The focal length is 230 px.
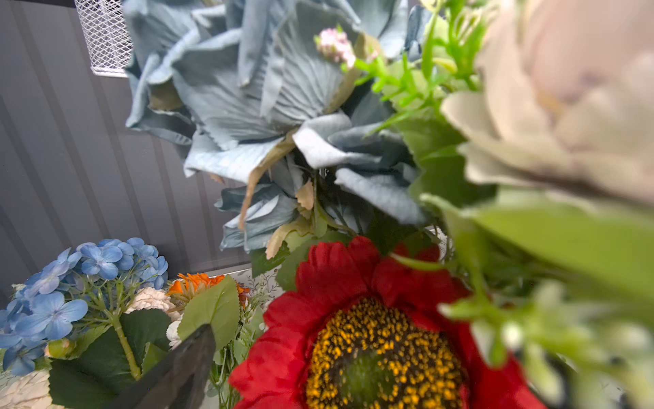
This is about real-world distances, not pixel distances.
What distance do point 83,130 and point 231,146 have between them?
0.440m

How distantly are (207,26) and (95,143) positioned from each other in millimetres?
445

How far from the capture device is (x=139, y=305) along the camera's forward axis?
13.43 inches

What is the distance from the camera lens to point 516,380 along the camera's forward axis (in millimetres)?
62

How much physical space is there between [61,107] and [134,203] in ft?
0.519

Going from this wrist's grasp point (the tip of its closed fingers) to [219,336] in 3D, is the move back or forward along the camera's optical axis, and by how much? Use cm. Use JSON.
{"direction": "forward", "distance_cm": 19.8}

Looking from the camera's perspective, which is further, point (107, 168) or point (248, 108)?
point (107, 168)

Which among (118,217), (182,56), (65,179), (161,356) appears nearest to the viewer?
(182,56)

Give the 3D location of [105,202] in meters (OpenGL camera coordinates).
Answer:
(-0.387, 0.003, -0.399)

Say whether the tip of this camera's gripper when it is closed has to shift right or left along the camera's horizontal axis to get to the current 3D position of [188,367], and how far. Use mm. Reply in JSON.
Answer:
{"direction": "left", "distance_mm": 47}

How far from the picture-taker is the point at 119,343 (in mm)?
298

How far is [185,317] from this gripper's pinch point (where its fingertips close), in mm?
259

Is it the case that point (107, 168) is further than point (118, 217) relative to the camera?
No

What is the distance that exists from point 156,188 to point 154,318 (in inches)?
8.44

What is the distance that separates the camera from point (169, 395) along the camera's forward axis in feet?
0.227

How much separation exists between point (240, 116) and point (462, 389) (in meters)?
0.109

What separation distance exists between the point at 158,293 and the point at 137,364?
113mm

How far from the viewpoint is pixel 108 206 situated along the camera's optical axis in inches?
15.86

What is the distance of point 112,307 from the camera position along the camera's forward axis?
0.318 m

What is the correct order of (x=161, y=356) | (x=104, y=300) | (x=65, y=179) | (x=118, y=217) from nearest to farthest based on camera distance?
(x=161, y=356) → (x=104, y=300) → (x=65, y=179) → (x=118, y=217)

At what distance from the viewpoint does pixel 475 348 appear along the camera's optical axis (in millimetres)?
72

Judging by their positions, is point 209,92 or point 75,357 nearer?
point 209,92

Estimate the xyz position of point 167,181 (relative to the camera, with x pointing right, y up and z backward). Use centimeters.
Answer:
(-29.3, 3.9, -42.2)

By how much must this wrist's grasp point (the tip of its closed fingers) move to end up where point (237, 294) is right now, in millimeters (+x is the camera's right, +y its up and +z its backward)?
(-118, -62, -209)

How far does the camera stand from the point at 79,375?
252 mm

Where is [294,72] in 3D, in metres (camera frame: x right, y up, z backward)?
(-0.010, 0.037, -0.069)

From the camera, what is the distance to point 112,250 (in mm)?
319
